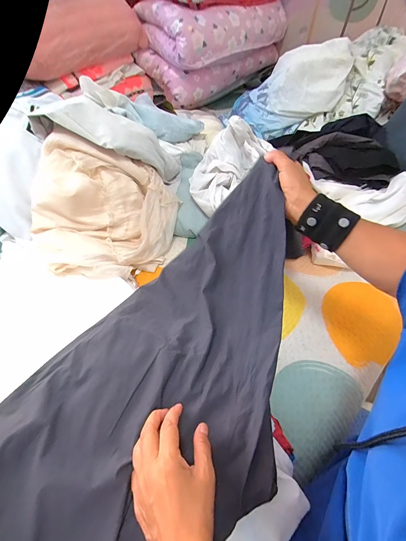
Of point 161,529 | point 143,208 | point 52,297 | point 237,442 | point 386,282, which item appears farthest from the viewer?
point 143,208

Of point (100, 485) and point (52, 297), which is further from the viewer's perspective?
point (52, 297)

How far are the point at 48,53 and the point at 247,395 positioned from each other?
1.16 meters

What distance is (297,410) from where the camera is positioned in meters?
0.42

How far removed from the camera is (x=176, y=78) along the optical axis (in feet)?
3.23

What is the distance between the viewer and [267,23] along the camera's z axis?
105.6 centimetres

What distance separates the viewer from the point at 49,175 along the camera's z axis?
52.0 cm

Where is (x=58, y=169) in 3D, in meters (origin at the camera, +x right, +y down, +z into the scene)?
(-0.294, -0.207, 0.524)

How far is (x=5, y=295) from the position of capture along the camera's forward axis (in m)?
0.51

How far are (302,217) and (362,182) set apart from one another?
462mm

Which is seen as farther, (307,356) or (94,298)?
(94,298)

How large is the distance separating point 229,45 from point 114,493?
4.329 feet

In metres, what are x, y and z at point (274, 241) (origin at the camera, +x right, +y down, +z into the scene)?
(0.106, -0.043, 0.381)

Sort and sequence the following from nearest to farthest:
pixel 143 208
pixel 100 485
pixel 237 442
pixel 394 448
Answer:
1. pixel 394 448
2. pixel 100 485
3. pixel 237 442
4. pixel 143 208

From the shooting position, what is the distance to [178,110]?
1020mm

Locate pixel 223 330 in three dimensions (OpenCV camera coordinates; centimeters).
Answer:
(3.0, 8.7, 37.6)

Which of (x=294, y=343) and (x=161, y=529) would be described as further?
(x=294, y=343)

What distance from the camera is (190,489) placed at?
231 millimetres

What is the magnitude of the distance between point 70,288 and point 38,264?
8.4 centimetres

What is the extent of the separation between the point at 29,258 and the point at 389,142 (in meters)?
0.95

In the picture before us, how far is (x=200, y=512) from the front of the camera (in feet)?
0.73

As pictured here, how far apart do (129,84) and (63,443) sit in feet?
4.05

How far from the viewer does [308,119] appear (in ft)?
2.97
